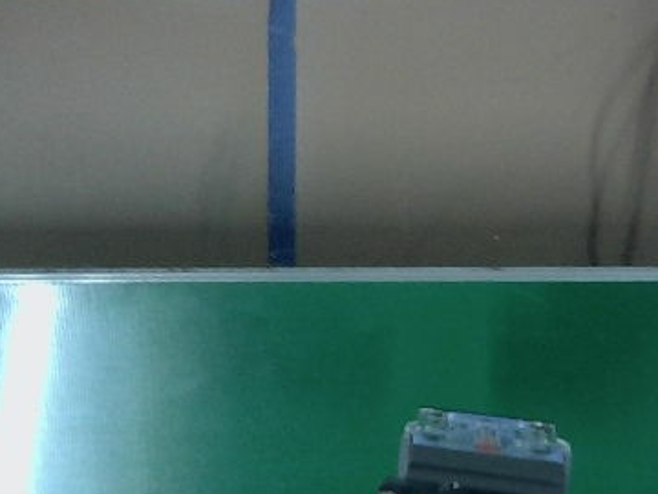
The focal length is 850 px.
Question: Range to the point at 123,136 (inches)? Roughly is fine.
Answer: Estimated at 12 in.

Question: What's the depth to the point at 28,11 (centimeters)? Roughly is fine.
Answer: The point at 28,11 sits about 31 cm away.

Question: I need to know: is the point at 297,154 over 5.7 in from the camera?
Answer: Yes.

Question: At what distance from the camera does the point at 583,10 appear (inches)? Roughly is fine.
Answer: 12 in, roughly.

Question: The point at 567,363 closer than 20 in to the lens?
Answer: Yes.

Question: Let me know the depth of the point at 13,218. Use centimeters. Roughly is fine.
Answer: Approximately 32 cm.

